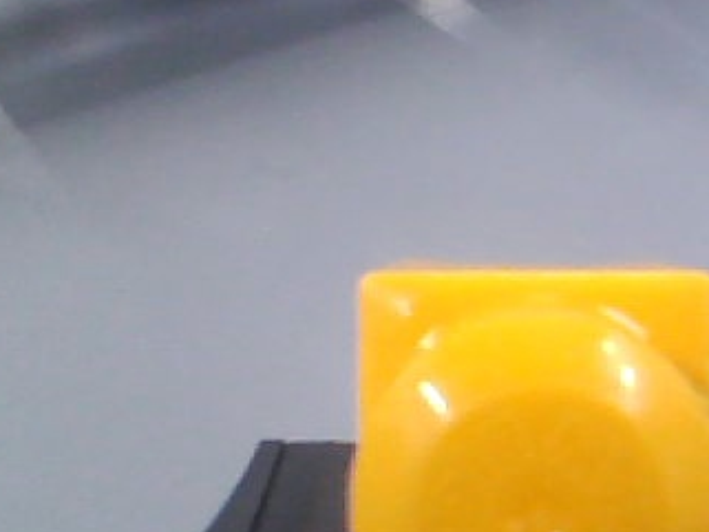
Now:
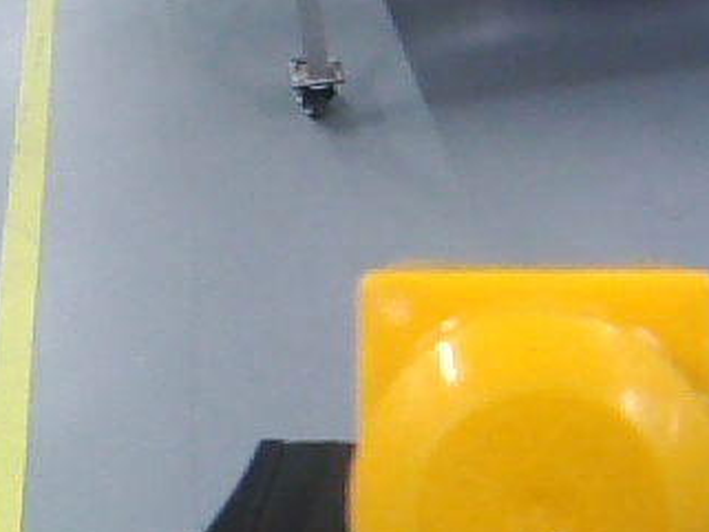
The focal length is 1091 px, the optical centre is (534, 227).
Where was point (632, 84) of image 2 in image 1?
[224, 72]
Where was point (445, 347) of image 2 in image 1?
moved
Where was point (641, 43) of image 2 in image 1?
[226, 35]
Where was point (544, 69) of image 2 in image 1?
[134, 74]
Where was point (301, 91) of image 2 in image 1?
out of view
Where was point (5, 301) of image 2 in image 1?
out of view
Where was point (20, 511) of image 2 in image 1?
out of view
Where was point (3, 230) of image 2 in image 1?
out of view
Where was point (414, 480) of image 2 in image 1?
moved
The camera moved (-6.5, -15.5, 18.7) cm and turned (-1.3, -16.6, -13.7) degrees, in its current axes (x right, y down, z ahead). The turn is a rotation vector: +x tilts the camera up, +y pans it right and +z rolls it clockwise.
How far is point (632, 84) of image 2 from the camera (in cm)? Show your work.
Same point in image 1: (224, 72)
Lens distortion: small
With the camera's turn undone = (224, 72) rotated by (1.3, 16.6, 13.7) degrees = (591, 22)
Shift in y = 22 - 84 = -62 px
Pixels from centre = 22 - 227 = -205 px
Depth = (focal length * move down - pixels from centre * move ahead) / shift = (1091 * (-15.5) - (-205) * 18.7) / (-62) = (-16910.5 - (-3833.5)) / (-62) = -13077 / (-62) = 210.9 cm
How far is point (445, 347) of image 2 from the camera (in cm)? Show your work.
Same point in image 1: it moved, so can't triangulate
Depth: about 9.5 cm
